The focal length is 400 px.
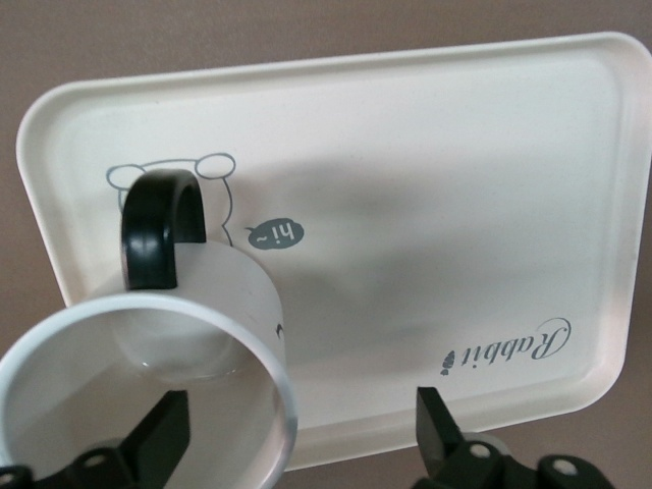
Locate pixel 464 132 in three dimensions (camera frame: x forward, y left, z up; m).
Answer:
(0.201, -0.069, 0.059)

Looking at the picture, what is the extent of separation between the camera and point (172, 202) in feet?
0.423

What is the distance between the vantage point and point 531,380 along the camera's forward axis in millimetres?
252

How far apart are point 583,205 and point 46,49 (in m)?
0.277

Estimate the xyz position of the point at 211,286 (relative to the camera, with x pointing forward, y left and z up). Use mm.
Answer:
(138, 41, -13)

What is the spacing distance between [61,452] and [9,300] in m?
0.094

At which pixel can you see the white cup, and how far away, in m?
(214, 307), 0.123 m

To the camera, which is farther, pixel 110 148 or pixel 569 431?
pixel 569 431

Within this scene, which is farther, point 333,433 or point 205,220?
point 333,433

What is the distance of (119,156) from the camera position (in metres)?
0.181

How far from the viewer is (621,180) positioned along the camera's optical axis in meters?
0.221

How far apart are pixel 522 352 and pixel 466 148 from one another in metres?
0.134

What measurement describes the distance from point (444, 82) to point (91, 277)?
0.653 ft

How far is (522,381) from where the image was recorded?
9.90 inches

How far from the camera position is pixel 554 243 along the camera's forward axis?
8.93 inches

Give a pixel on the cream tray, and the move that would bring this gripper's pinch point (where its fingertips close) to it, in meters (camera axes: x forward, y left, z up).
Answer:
[429, 153], offset (0.037, -0.061, 0.111)

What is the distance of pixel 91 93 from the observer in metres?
0.170

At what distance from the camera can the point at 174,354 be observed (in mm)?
207
